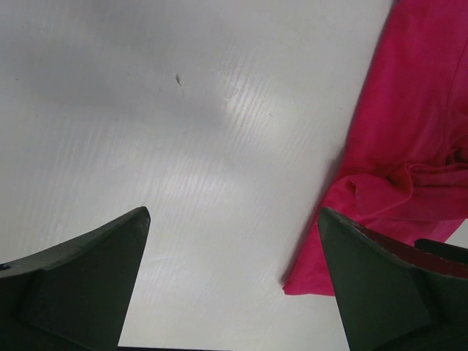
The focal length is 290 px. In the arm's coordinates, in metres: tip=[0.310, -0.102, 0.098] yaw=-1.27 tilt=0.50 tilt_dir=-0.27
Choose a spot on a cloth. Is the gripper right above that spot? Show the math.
Cloth: at (400, 183)
Going straight down, the gripper lands at: (203, 155)
Error right in the image ≈ 0.165 m
Error up in the image ≈ -0.031 m
Image right, in the arm's axes = (cos(yaw), sin(yaw)) = (cos(-1.27), sin(-1.27)) = (0.296, -0.955)
Image up, in the arm's axes = (-sin(yaw), cos(yaw)) = (0.955, 0.296)
Move = error right × image right + error up × image up = 0.165 × (0.296, -0.955) + (-0.031) × (0.955, 0.296) = (0.019, -0.167) m
Goal = tip + move = (0.310, -0.102) + (0.019, -0.167) = (0.329, -0.269) m
Length of the move = √(0.019² + (-0.167)²) = 0.168 m
Lined up (within 0.02 m)? 0.168 ≥ 0.02, so no
